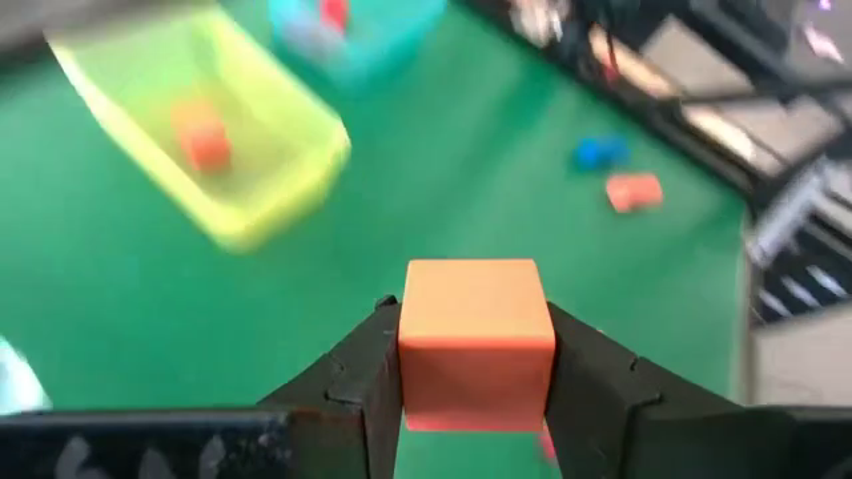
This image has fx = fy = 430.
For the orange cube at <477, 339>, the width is 3.1 cm.
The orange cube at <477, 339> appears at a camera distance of 8.2 cm.
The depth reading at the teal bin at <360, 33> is 51.6 cm.
